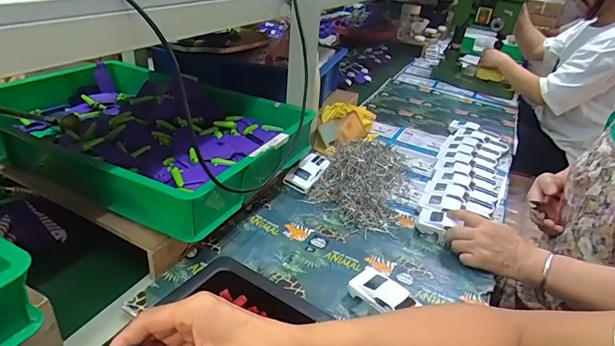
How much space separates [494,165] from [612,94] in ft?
1.837

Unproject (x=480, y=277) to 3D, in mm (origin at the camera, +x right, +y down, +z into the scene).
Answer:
(263, 158, 614)

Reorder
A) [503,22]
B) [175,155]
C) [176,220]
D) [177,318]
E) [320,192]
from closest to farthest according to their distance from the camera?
[177,318] < [176,220] < [175,155] < [320,192] < [503,22]

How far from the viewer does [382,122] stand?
111.4 cm

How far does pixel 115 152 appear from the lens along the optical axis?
650 mm

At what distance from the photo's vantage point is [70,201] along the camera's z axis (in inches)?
23.53

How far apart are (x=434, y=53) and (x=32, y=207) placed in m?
1.579

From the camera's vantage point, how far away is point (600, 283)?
52.2cm

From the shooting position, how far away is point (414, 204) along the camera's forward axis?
0.786 meters

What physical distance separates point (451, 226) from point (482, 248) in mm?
66

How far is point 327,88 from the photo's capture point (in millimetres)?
1046

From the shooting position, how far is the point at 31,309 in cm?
36.7

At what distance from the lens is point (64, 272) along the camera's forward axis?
24.09 inches

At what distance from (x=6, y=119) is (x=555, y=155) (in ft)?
4.656

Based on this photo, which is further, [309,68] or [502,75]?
[502,75]

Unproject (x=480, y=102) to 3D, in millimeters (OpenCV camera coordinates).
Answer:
(564, -231, 1322)

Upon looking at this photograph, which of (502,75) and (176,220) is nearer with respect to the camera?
(176,220)

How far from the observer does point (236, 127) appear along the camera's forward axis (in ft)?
2.498

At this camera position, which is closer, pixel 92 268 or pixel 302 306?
pixel 302 306

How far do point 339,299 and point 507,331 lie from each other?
0.798ft

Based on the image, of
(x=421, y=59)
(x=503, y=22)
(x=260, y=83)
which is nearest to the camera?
(x=260, y=83)

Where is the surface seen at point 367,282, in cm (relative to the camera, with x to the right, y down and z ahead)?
(8.2, 15.0, 55.4)

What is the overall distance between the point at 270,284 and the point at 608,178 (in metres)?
0.517
